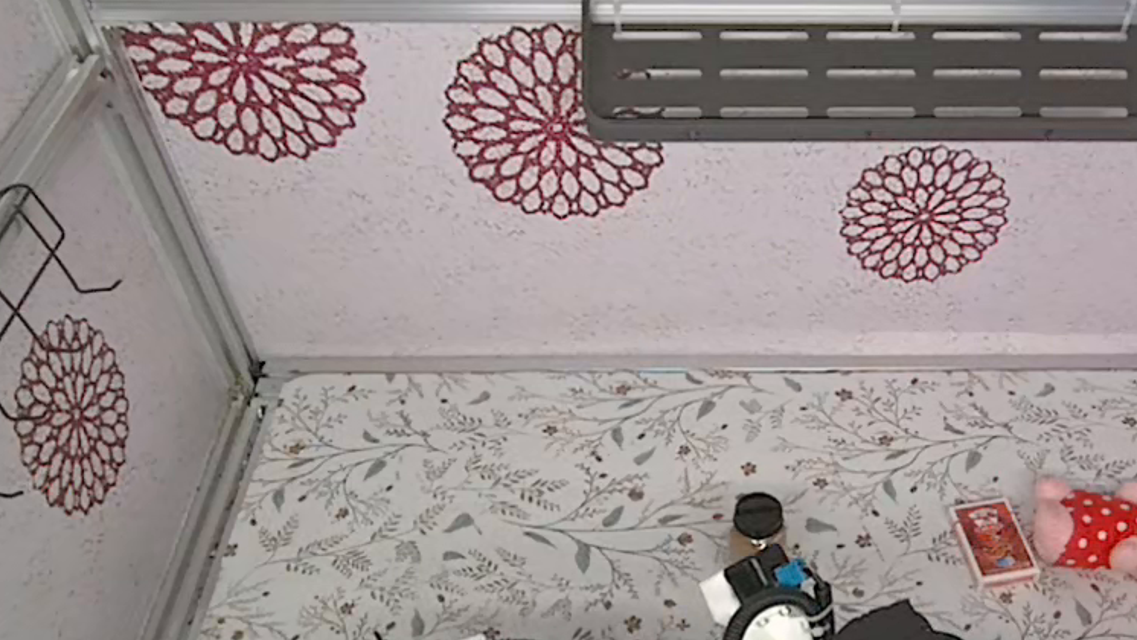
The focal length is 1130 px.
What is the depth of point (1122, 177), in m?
1.113
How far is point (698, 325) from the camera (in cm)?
124.8
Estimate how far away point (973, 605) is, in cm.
104.8
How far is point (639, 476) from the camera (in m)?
1.136
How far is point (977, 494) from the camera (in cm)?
112.8
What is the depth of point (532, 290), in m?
1.208
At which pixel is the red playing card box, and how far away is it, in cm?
(991, 534), 107.0 cm
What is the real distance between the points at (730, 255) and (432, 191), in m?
0.306
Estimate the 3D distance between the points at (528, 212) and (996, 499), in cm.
54.4
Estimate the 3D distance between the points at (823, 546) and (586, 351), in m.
0.372
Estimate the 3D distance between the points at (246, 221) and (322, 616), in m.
0.409
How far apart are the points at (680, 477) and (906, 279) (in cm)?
32.8
